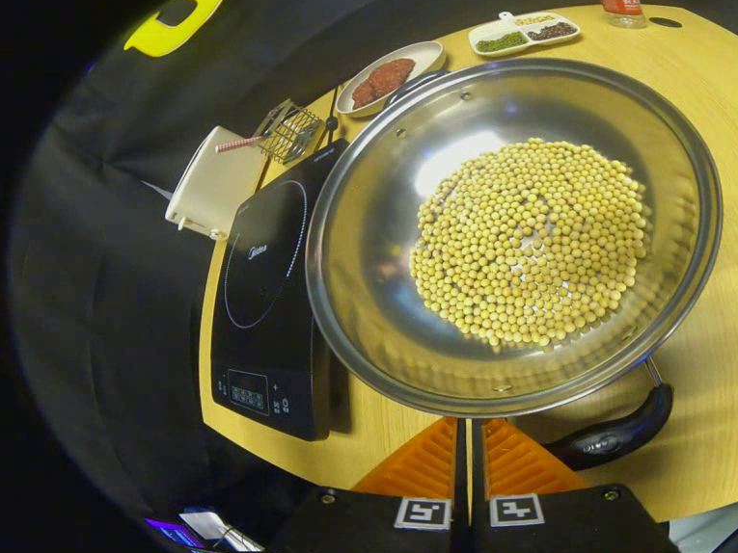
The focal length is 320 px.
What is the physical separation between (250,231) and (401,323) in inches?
11.18

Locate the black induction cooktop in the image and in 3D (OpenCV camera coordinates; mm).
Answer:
(263, 298), at (-113, 24, 314)

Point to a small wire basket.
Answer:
(288, 128)

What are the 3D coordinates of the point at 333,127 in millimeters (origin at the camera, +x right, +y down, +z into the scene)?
(-69, -246, 411)

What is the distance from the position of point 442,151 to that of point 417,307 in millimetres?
146

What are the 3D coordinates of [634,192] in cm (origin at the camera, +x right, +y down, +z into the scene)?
(15.4, -6.3, 12.9)

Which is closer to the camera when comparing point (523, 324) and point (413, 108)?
point (523, 324)

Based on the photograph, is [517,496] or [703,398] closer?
[517,496]

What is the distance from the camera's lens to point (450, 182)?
0.228 metres

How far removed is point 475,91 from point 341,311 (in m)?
0.214

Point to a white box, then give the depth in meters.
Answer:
(215,185), 0.494 meters

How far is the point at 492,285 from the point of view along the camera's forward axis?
0.183m

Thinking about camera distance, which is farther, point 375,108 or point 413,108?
point 375,108

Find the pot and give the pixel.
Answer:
[384, 250]

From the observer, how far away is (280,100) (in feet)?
2.048

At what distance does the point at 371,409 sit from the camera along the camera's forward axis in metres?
0.244

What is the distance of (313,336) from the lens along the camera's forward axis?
246mm

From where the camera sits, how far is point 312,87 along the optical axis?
22.88 inches

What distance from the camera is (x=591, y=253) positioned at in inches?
5.64

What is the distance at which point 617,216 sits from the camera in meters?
0.135

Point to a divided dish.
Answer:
(523, 33)

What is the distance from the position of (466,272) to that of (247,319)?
0.250 meters
